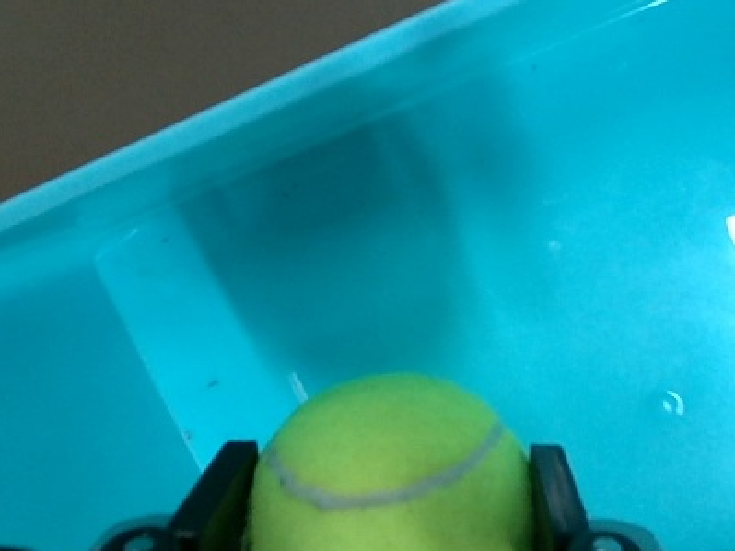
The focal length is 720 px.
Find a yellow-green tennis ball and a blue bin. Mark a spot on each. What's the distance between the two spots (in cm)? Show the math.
Yellow-green tennis ball: at (389, 539), depth ≈ 11.9 cm
Blue bin: at (680, 190), depth ≈ 19.9 cm
Gap in the image plane ≈ 9.7 cm
Depth gap = 19.9 − 11.9 = 8.0 cm
Distance = √(gap in the image plane² + depth gap²) = √(9.7² + 8.0²) = 12.6 cm
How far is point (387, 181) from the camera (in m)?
0.208
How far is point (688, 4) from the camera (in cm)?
18.6
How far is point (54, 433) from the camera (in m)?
0.193
